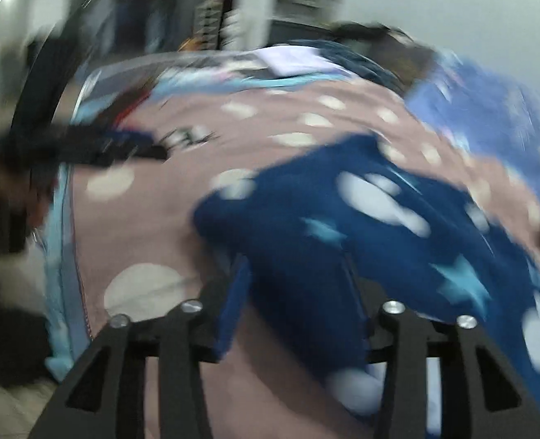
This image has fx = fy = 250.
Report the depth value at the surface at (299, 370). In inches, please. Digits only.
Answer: 7.6
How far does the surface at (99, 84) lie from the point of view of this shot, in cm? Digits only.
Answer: 61.2
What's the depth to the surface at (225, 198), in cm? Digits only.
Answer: 24.5
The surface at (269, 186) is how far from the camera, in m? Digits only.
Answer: 0.246
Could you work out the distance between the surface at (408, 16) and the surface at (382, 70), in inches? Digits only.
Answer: 20.4
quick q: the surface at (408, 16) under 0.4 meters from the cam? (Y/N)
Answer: N.
